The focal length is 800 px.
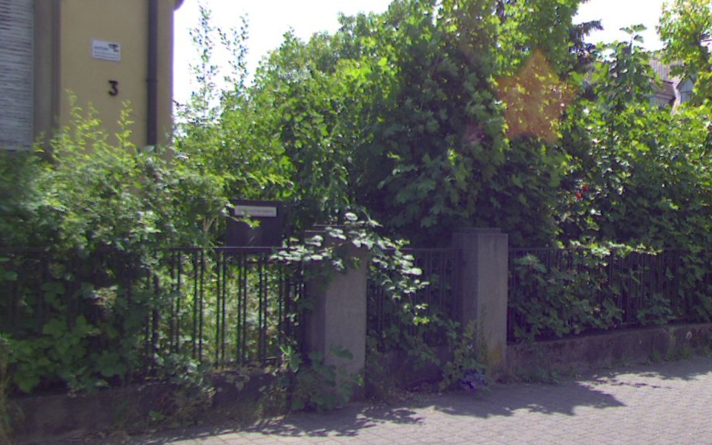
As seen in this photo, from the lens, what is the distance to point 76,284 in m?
5.97

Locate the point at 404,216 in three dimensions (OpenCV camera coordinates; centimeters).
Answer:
(55, -6, 875)

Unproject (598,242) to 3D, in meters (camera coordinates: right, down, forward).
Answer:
(2.83, 0.22, 9.05)

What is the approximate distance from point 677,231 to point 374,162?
4.05 meters

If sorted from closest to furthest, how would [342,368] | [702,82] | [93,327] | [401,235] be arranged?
1. [93,327]
2. [342,368]
3. [401,235]
4. [702,82]

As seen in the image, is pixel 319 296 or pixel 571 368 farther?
pixel 571 368

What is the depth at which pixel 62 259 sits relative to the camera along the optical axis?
6.00 metres

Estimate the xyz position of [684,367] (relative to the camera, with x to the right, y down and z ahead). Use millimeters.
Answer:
(3660, 1555, 8479)

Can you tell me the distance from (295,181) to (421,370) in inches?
98.5

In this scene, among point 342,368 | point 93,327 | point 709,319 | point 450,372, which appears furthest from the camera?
point 709,319

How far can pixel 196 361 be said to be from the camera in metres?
6.28

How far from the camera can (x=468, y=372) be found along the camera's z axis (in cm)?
744

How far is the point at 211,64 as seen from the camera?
12.2 meters

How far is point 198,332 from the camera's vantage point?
6.72m

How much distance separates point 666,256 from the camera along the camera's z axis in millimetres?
9961

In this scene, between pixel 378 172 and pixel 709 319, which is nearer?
pixel 378 172

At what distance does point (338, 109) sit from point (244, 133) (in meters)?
1.41

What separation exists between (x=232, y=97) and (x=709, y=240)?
7.01 meters

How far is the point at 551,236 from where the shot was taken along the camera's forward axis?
9178 millimetres

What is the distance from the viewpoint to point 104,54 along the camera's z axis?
9372 mm

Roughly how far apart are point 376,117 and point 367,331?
319cm

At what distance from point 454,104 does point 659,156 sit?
3.54 metres

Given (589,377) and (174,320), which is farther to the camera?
(589,377)
